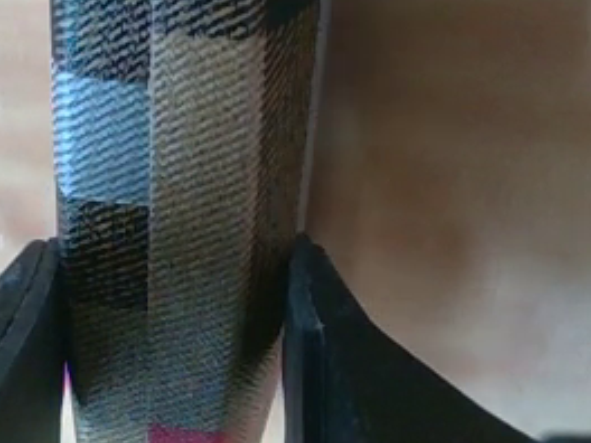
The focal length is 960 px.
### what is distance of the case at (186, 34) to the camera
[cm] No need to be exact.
11

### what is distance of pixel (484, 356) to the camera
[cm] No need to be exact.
16

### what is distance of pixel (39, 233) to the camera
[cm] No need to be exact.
25

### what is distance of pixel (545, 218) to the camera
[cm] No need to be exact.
15

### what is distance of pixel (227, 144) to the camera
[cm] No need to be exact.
12

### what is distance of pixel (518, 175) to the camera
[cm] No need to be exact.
15

